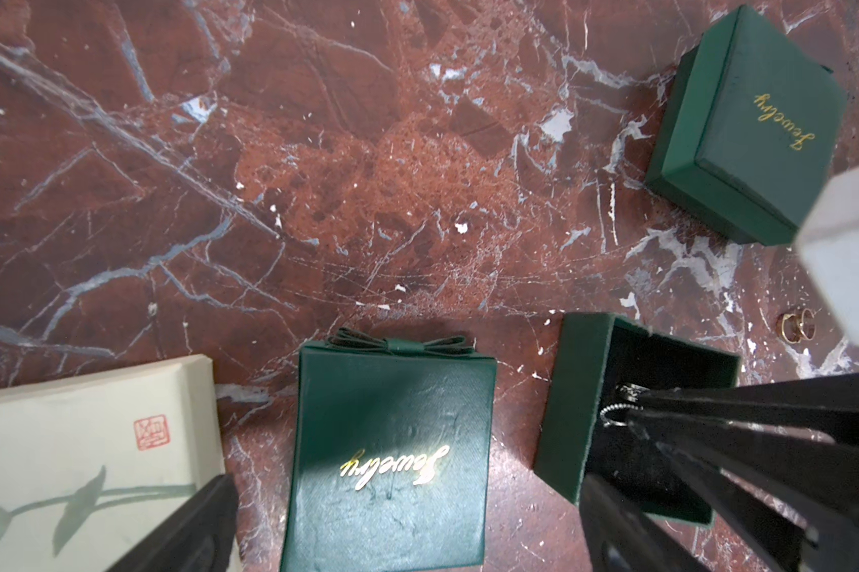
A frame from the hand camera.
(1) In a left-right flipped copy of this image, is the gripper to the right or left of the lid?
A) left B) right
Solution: B
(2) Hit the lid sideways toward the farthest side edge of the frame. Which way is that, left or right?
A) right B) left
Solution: B
